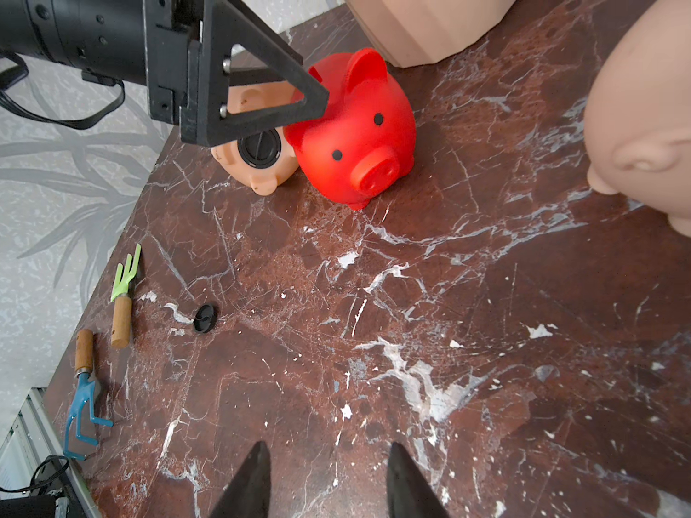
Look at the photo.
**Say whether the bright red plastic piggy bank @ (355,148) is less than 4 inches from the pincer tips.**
no

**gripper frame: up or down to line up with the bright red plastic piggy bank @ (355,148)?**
up

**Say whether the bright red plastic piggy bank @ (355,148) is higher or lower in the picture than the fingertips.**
higher

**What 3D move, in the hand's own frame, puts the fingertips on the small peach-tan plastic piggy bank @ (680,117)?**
5.5 inches to the right, 3.4 inches up, 3.0 inches forward

